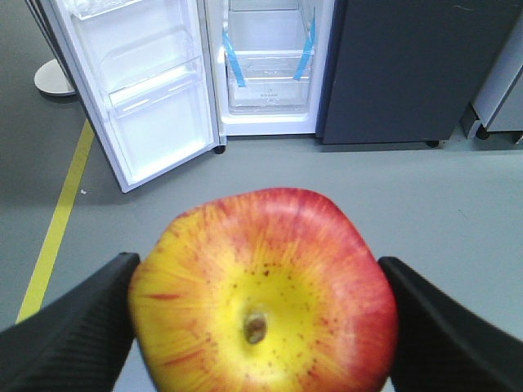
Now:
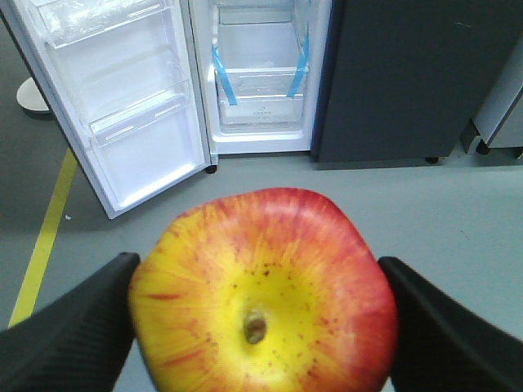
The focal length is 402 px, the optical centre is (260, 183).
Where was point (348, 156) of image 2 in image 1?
[351, 138]
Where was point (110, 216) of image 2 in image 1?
[124, 190]
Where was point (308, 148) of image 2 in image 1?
[313, 130]
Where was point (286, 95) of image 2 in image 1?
[292, 77]
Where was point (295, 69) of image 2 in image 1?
[301, 51]
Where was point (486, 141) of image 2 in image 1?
[485, 125]
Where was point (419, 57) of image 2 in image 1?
[420, 39]
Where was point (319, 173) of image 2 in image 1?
[324, 155]
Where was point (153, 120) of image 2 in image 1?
[167, 96]
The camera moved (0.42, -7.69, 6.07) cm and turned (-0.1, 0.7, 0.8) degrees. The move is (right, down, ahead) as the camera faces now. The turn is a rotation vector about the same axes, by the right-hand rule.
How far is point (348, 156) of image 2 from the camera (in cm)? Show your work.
In image 1: (351, 138)
Lens distortion: small
Without the rotation = (351, 138) rotated by (0.1, -0.7, -0.8) degrees = (345, 136)
Shift in y = 136 − 156 = -20 px
Pixels from centre = 136 − 183 = -47 px
Depth = (focal length × move down − pixels from centre × move ahead) / shift = (402 × (-7.69) − (-47) × 6.07) / (-20) = (-3091.38 − (-285.29)) / (-20) = -2806.09 / (-20) = 140.3 cm
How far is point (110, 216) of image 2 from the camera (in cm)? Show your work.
In image 1: (124, 190)
Lens distortion: small
Without the rotation = (124, 190) rotated by (0.1, -0.7, -0.8) degrees = (119, 191)
Shift in y = 191 − 216 = -25 px
Pixels from centre = 191 − 183 = 8 px
Depth = (focal length × move down − pixels from centre × move ahead) / shift = (402 × (-7.69) − 8 × 6.07) / (-25) = (-3091.38 − 48.56) / (-25) = -3139.94 / (-25) = 125.6 cm
